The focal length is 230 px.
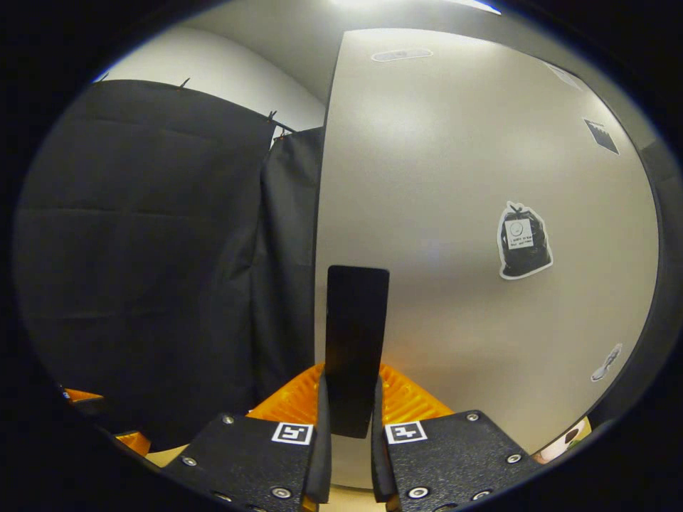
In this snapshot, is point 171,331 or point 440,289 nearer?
point 440,289

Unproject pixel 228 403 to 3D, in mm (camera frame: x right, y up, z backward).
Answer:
(-560, -807, -765)

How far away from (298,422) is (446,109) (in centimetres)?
26.7

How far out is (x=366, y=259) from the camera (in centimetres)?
17.1

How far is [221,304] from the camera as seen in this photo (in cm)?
79.1

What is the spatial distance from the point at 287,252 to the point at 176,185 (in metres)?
0.592

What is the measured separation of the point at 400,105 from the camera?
0.162m

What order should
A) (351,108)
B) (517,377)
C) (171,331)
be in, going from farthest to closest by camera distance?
(171,331), (351,108), (517,377)

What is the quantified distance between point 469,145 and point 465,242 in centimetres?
9.1

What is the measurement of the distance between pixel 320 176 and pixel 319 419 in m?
0.203

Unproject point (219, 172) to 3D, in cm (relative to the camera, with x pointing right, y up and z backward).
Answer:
(-54.9, 42.7, -83.9)

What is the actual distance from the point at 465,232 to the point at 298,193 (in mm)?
850

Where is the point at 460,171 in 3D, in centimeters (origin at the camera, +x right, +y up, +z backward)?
(9.0, 7.3, -14.3)

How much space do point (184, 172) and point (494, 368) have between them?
3.621 ft

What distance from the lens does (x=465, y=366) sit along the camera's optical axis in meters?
0.137

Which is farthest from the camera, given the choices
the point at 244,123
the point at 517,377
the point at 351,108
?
the point at 244,123

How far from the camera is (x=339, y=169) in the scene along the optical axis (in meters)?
0.184

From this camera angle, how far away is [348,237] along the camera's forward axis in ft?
0.584

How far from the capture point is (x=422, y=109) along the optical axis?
153 millimetres

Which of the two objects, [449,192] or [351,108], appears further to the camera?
[351,108]

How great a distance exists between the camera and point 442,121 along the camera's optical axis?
14.6 cm

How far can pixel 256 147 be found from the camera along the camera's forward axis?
39.13 inches

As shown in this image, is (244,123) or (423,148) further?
(244,123)
